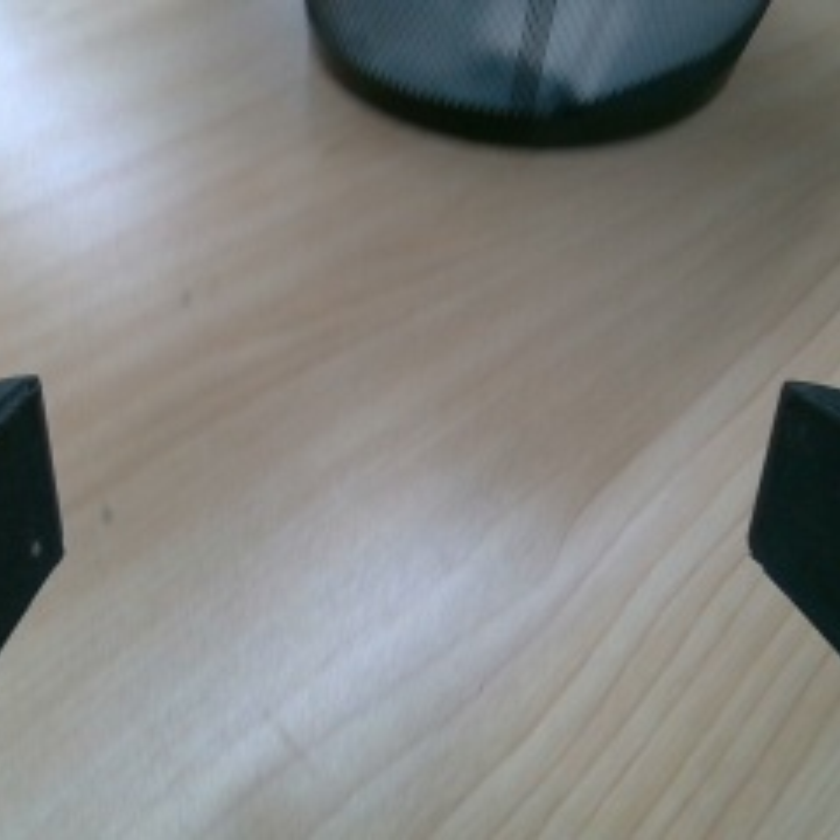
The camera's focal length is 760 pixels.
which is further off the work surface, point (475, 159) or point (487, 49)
Point (487, 49)

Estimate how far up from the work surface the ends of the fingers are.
Around 81mm

